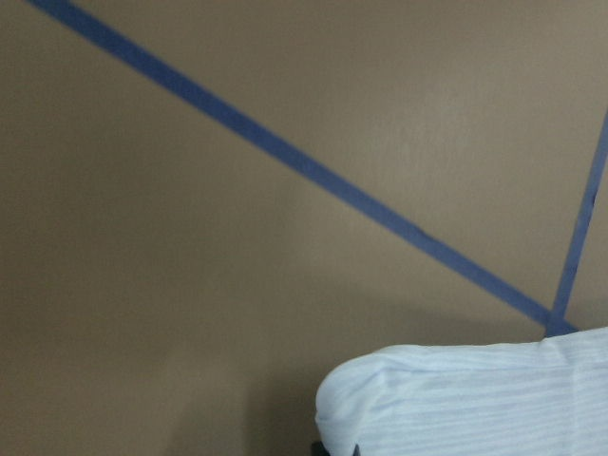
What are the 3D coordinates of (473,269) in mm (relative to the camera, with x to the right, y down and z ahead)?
(89, 20, 232)

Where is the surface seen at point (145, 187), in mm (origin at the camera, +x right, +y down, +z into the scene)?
(-65, -18, 182)

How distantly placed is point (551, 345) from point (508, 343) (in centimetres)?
2.1

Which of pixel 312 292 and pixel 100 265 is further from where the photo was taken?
pixel 312 292

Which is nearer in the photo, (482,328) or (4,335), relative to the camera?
(4,335)

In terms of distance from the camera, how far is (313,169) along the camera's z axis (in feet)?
0.678

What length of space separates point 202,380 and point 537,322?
0.180m

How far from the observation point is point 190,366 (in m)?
0.179

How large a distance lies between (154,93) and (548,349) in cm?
22.8

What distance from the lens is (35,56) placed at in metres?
0.174

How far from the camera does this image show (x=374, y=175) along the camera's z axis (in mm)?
217

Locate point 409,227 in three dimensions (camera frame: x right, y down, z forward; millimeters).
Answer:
(53, -2, 222)

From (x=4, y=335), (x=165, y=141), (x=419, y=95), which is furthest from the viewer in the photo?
(x=419, y=95)

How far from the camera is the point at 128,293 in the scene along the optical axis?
0.574 feet

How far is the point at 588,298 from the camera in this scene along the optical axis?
25.6 centimetres

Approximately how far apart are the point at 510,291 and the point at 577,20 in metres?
0.183

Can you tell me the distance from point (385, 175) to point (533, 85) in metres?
0.118

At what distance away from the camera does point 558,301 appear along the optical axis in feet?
0.814

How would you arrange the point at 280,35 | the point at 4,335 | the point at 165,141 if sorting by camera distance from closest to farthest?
the point at 4,335 → the point at 165,141 → the point at 280,35

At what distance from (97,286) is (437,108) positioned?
185 millimetres

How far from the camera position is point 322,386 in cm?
16.8

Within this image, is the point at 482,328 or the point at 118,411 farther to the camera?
the point at 482,328

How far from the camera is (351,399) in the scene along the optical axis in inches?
6.51
